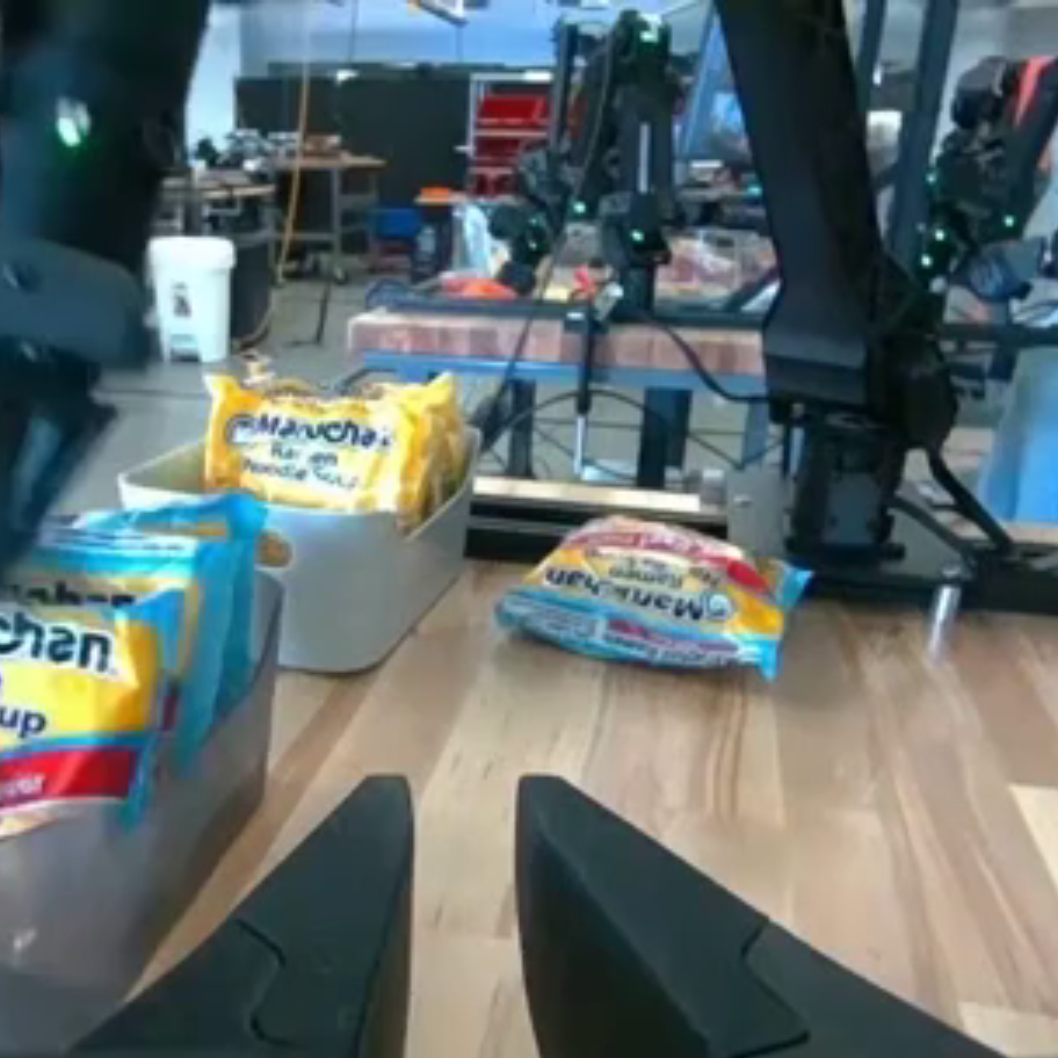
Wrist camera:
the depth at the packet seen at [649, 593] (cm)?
54.1
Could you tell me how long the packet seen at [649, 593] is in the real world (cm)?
12.0
